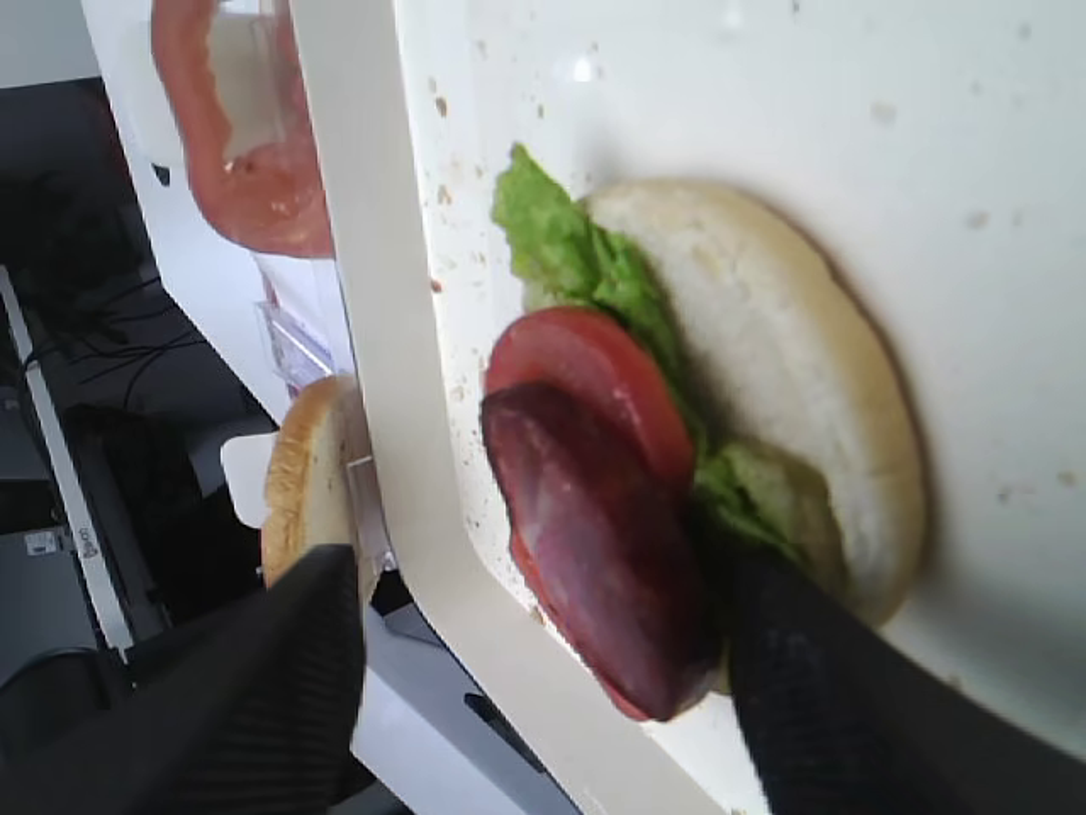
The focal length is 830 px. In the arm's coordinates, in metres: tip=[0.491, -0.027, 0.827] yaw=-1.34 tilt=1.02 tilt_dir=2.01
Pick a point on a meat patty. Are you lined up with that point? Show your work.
Meat patty: pixel (603, 544)
Where the gripper would land if lowered straight down: (604, 583)
Error right in the picture ≈ -0.001 m
Error up in the picture ≈ 0.008 m
Picture right, in the arm's axes = (cos(yaw), sin(yaw)) = (cos(-1.34), sin(-1.34)) = (0.229, -0.973)
Picture up, in the arm's axes = (-sin(yaw), cos(yaw)) = (0.973, 0.229)
Move = error right × picture right + error up × picture up = -0.001 × (0.229, -0.973) + 0.008 × (0.973, 0.229) = (0.008, 0.003) m
Target = tip + move = (0.491, -0.027) + (0.008, 0.003) = (0.499, -0.024) m
Length of the move = √(0.008² + 0.003²) = 0.009 m
Lined up (within 0.02 m)? 0.009 < 0.02, so yes
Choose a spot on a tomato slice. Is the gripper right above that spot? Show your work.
Tomato slice: pixel (586, 382)
Where the gripper would land if lowered straight down: (604, 583)
Error right in the picture ≈ -0.018 m
Error up in the picture ≈ 0.024 m
Picture right, in the arm's axes = (cos(yaw), sin(yaw)) = (cos(-1.34), sin(-1.34)) = (0.229, -0.973)
Picture up, in the arm's axes = (-sin(yaw), cos(yaw)) = (0.973, 0.229)
Move = error right × picture right + error up × picture up = -0.018 × (0.229, -0.973) + 0.024 × (0.973, 0.229) = (0.019, 0.023) m
Target = tip + move = (0.491, -0.027) + (0.019, 0.023) = (0.510, -0.004) m
Length of the move = √(0.019² + 0.023²) = 0.030 m
Lined up (within 0.02 m)? 0.030 ≥ 0.02, so no
